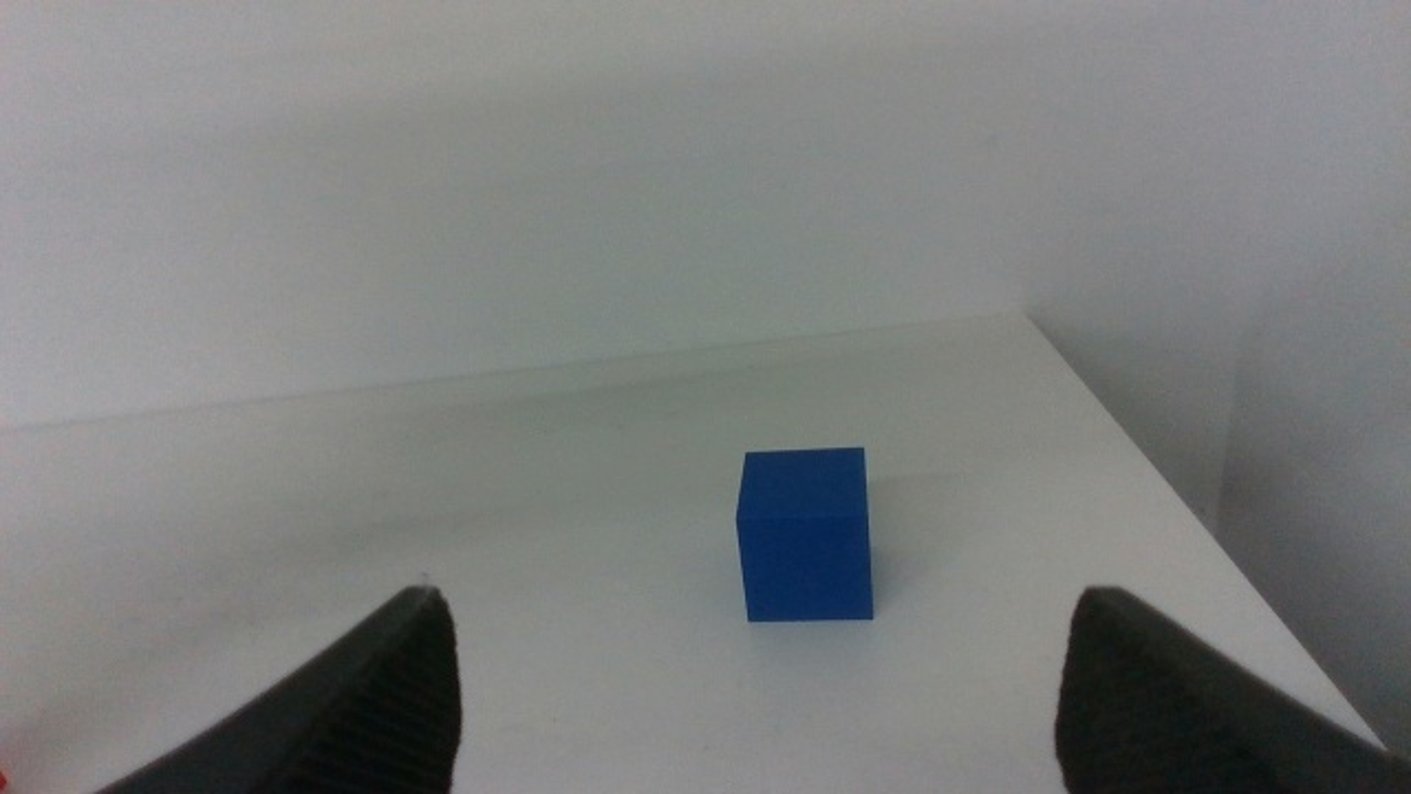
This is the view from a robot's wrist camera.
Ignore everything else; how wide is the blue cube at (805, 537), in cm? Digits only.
4.8

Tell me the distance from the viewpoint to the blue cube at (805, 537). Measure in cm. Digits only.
37.0

